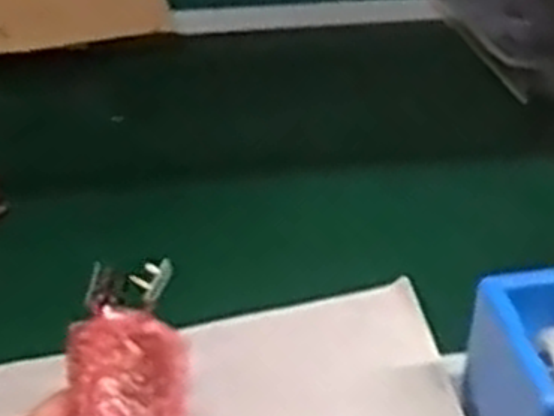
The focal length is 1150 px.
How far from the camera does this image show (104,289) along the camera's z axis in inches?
19.52

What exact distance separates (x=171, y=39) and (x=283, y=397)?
16.56 inches

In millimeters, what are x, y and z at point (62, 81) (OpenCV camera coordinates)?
(-152, -89, 833)

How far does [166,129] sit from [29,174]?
10.6 centimetres

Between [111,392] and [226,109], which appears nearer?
[111,392]

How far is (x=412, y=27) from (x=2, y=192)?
0.35 m

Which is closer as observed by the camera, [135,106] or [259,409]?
[259,409]

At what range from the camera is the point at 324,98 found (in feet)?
2.81

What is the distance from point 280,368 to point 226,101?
317 mm

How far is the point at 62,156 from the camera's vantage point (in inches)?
30.28

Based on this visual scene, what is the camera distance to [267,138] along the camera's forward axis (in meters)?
0.82

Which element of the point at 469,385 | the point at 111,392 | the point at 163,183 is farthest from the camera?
the point at 163,183

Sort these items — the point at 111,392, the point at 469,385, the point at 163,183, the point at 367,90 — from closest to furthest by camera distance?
the point at 111,392, the point at 469,385, the point at 163,183, the point at 367,90

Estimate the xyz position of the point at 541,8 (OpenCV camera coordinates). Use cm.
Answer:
(18.1, -13.7, 77.9)

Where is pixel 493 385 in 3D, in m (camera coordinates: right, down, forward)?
(0.102, 0.084, 0.533)

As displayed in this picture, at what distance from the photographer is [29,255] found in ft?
2.32

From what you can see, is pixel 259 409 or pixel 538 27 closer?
pixel 259 409

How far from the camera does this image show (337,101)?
85.8cm

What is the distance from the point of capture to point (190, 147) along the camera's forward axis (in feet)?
2.62

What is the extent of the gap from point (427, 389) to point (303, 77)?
37.5 cm

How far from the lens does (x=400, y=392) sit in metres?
0.56

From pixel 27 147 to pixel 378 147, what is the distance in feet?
0.82

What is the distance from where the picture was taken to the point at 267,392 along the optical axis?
1.837ft
